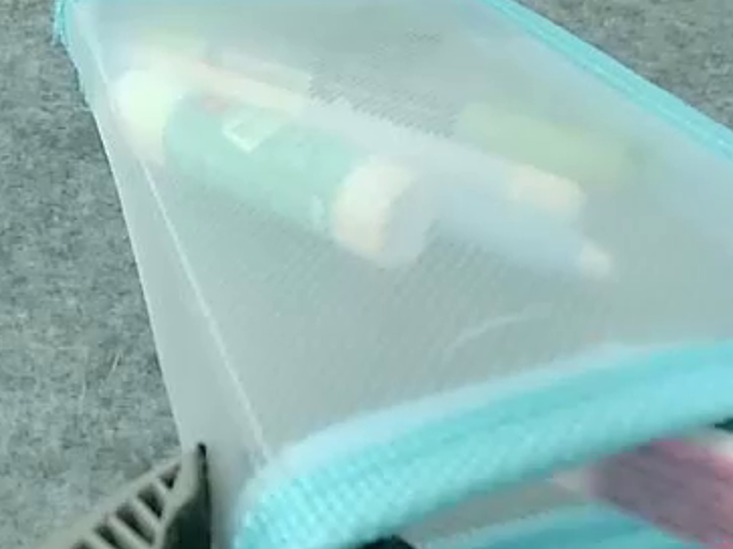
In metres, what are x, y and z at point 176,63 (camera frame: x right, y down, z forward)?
(-0.051, -0.057, 0.250)

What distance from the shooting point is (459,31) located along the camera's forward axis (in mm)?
282

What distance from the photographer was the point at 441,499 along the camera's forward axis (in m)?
0.10

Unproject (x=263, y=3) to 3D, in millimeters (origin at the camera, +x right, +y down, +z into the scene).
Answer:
(-30, -79, 274)

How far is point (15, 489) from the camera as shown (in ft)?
0.65

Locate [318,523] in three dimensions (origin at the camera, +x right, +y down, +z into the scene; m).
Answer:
(-0.005, 0.027, 0.096)

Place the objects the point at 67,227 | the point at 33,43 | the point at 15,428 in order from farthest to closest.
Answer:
the point at 33,43
the point at 67,227
the point at 15,428

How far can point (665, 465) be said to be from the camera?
11.2cm

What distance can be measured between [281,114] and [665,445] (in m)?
0.15

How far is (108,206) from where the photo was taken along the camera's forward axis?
244 mm

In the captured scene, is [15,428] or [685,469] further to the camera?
[15,428]

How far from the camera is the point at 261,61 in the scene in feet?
0.84

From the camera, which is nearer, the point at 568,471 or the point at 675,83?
the point at 568,471

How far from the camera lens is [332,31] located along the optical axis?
0.27 m

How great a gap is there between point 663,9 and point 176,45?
0.16 meters

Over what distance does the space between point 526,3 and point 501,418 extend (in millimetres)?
229

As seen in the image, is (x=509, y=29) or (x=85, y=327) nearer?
(x=85, y=327)

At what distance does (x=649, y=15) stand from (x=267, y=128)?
0.15 meters

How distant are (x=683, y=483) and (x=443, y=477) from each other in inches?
1.22

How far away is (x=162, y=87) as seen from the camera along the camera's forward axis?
0.24 metres

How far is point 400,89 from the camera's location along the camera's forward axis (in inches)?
10.06

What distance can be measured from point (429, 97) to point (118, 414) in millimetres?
119

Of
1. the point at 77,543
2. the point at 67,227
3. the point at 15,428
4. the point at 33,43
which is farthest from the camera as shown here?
the point at 33,43
